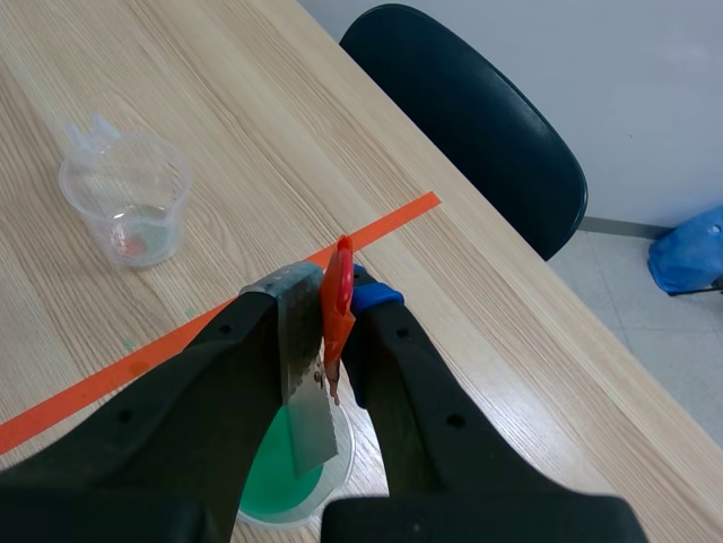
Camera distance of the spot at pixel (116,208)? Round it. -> 42 cm
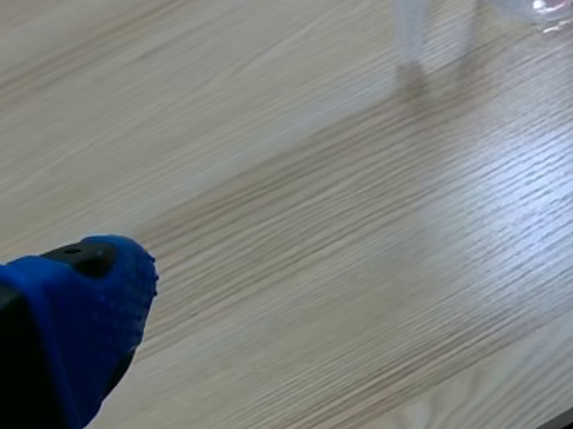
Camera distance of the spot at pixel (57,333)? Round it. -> 9 cm
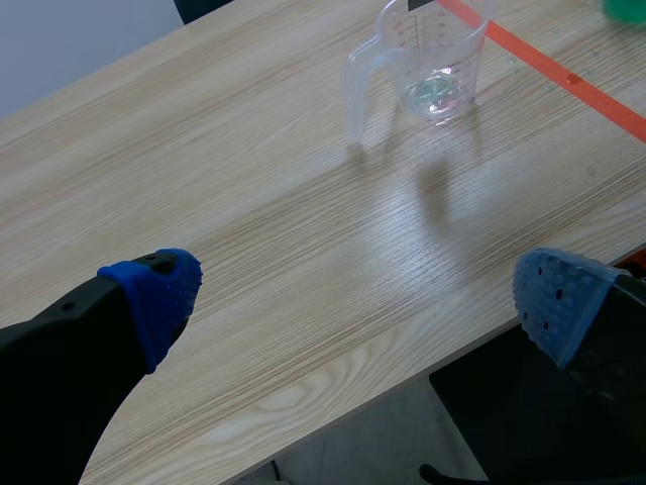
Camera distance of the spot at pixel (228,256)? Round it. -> 36 cm
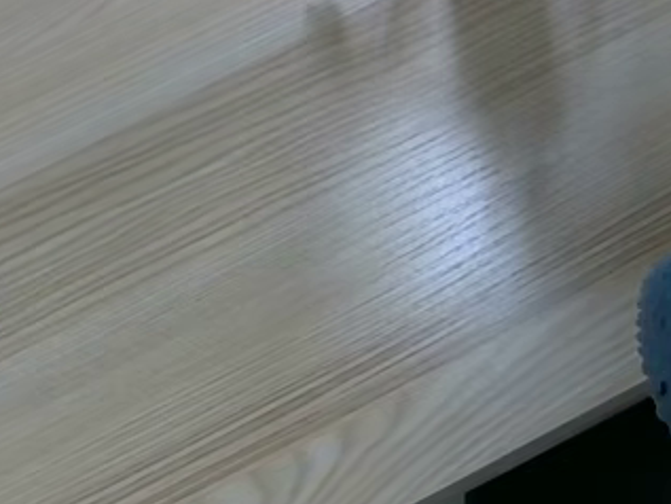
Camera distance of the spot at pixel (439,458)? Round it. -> 28 cm
